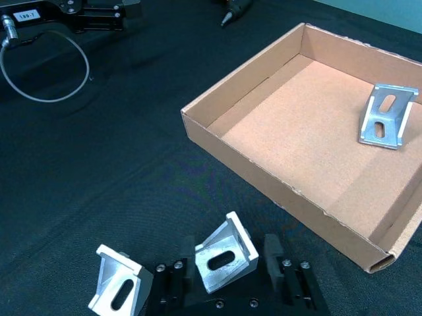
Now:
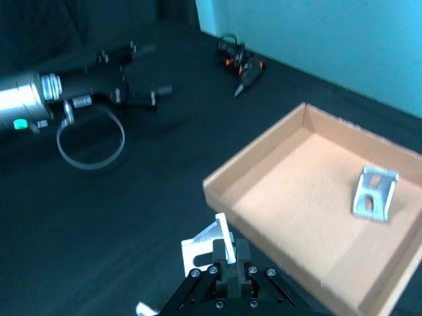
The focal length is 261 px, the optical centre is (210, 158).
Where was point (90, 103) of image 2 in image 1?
[37, 16]
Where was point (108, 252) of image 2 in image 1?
[73, 195]
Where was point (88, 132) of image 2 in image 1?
[51, 70]
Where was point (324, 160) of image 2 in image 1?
[326, 87]
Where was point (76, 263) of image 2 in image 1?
[35, 208]
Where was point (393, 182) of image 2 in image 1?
[410, 102]
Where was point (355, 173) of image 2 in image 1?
[362, 100]
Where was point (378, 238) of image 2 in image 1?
[390, 166]
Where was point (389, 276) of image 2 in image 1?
[403, 206]
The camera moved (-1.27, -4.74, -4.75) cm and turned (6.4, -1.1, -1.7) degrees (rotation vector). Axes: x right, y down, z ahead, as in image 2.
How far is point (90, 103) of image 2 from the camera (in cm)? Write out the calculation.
Match in image 1: (37, 16)
Lens distortion: small
Corrected for the turn = (37, 16) rotated by (-6.4, 1.1, 1.7) degrees = (56, 49)
Shift in y = 49 - 103 = -54 px
Pixels from centre = 49 - 158 = -109 px
Depth = (focal length × move down - pixels from centre × move ahead) / shift = (261 × (-4.74) - (-109) × (-4.75)) / (-54) = (-1237.14 - 517.75) / (-54) = -1754.89 / (-54) = 32.5 cm
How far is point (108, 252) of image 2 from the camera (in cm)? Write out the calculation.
Match in image 1: (73, 195)
Lens distortion: small
Corrected for the turn = (73, 195) rotated by (-6.4, 1.1, 1.7) degrees = (75, 221)
Shift in x = 75 - 108 = -33 px
Pixels from centre = 75 - 210 = -135 px
Depth = (focal length × move right - pixels from centre × move ahead) / shift = (261 × (-1.27) - (-135) × (-4.75)) / (-33) = (-331.47 - 641.25) / (-33) = -972.72 / (-33) = 29.5 cm
